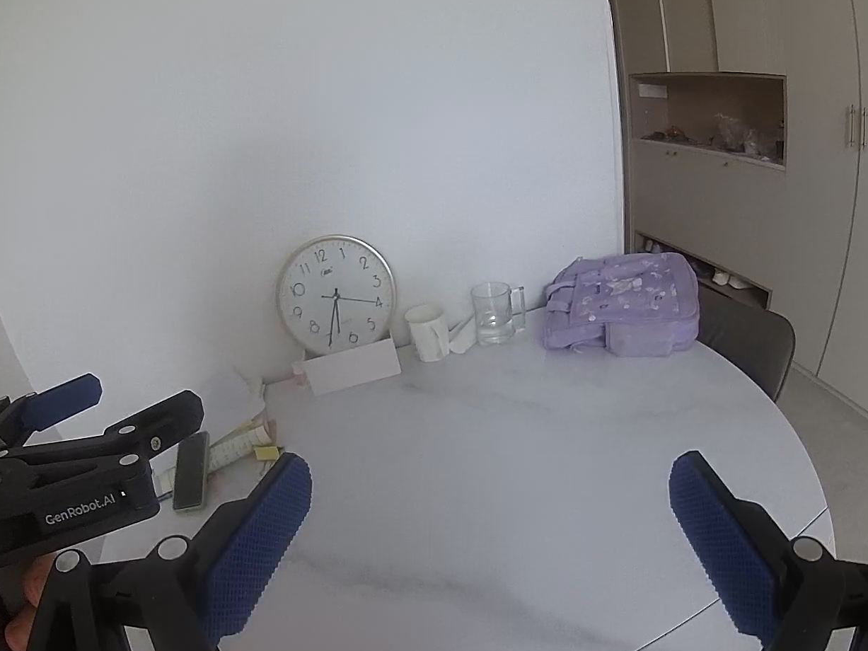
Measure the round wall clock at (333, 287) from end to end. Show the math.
True span ≈ 24.4 cm
Edge pixels: (316, 238), (355, 348)
Span in the image = sqrt((355 - 316)^2 + (348 - 238)^2) = 117 px
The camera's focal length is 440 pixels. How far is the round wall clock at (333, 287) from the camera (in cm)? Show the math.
Distance = focal length * true span / span in the image = 440 * 24.4 / 117 = 91.8 cm
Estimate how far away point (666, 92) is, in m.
2.366
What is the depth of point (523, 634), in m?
0.411
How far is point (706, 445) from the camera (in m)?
0.623
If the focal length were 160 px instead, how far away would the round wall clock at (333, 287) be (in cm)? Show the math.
Distance = focal length * true span / span in the image = 160 * 24.4 / 117 = 33.4 cm
